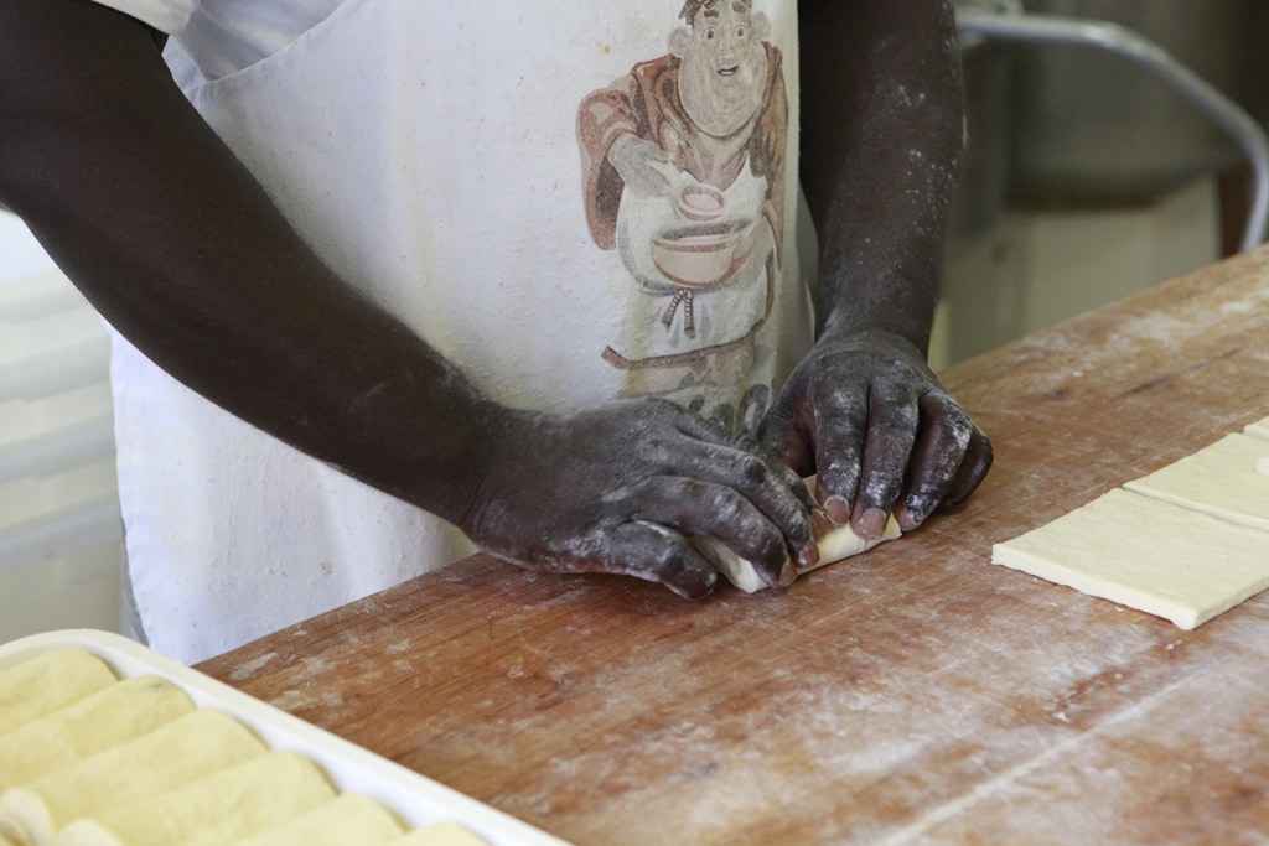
the dough on table at pixel <828, 551> distance from lens ... 114.9 cm
the dough on table at pixel <828, 551> maximum length ... 9.5 cm
